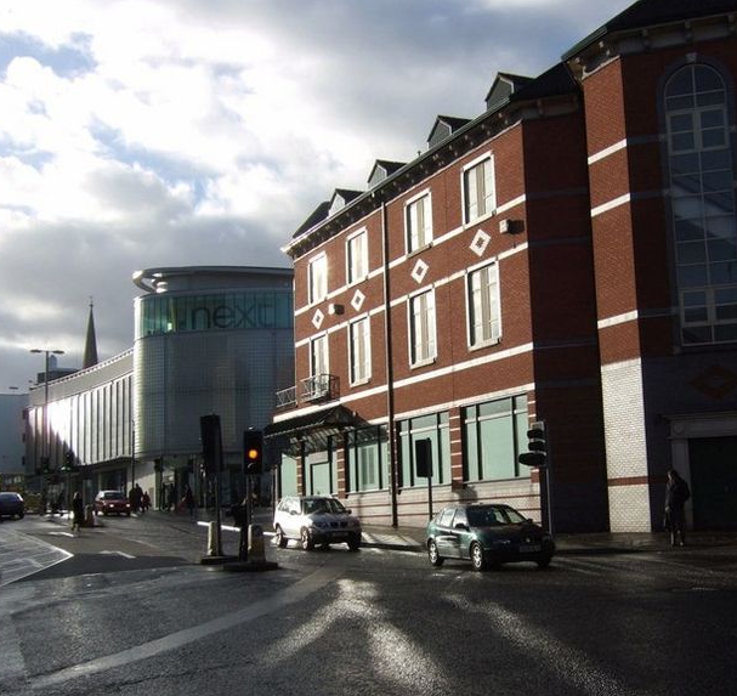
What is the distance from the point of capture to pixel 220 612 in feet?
45.4

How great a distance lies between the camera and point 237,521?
22.6m

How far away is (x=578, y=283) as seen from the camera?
30242 millimetres

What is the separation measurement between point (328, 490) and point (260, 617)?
100ft

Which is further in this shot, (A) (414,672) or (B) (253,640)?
(B) (253,640)

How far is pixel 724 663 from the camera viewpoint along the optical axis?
8.62 m

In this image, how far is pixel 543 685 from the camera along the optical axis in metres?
8.04

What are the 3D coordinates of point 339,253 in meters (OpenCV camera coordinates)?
(-1.18, -3.84, 43.20)

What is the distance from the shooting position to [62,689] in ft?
29.0

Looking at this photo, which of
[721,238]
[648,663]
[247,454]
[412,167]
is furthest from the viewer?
[412,167]

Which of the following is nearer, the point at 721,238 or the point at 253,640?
the point at 253,640

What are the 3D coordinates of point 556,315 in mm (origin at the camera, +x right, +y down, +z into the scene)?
(5363, -934, 30358)

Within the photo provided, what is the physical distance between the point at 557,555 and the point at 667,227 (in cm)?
980

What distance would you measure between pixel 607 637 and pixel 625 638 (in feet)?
0.65

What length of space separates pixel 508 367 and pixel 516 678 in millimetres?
23493

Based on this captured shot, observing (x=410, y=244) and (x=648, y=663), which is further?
(x=410, y=244)

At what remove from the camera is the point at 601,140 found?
29172 mm

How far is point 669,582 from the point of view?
51.0ft

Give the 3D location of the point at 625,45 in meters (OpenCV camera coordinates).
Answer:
(6.92, -8.12, 28.58)

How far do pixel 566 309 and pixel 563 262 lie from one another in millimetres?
1338

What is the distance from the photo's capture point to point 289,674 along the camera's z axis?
29.3ft

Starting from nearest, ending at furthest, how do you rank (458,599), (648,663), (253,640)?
1. (648,663)
2. (253,640)
3. (458,599)

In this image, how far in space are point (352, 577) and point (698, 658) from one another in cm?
1054
